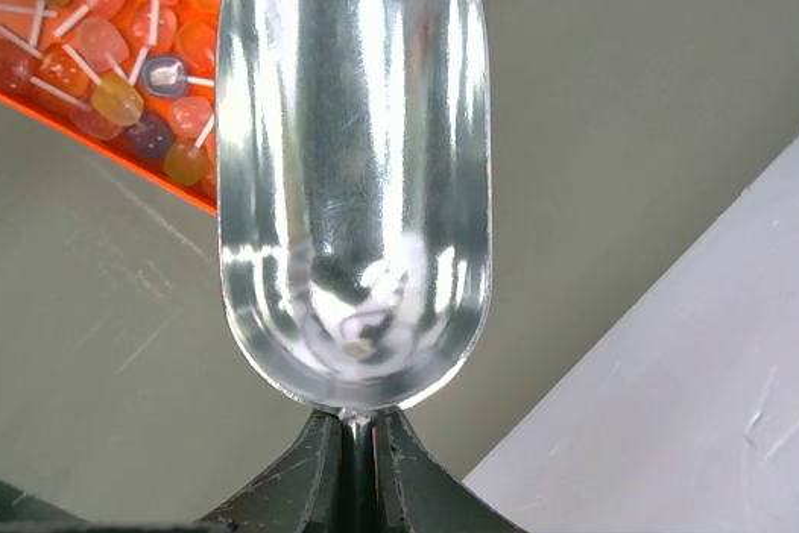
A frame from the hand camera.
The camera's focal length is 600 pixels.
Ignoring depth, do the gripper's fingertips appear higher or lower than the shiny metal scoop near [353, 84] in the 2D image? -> The gripper's fingertips are lower in the 2D image.
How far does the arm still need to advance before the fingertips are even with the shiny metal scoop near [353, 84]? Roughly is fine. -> In the pointing direction, the distance still to close between the jaws and the shiny metal scoop near [353, 84] is 3 centimeters.
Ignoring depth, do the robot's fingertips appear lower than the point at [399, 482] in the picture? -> No.
